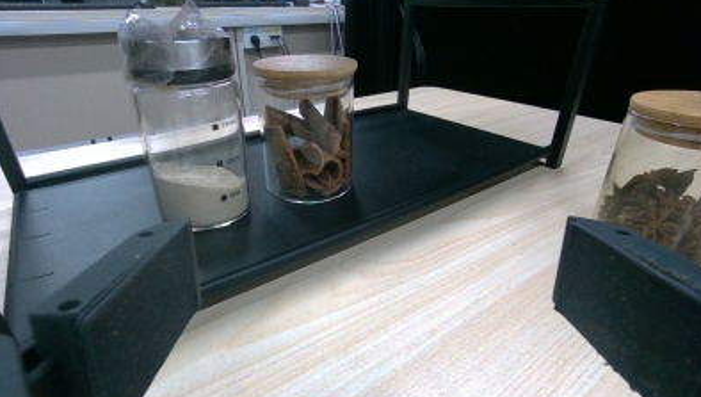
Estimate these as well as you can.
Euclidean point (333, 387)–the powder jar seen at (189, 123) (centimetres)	15
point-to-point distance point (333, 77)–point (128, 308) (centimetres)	20
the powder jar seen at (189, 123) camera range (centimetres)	20
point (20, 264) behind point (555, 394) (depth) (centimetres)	5
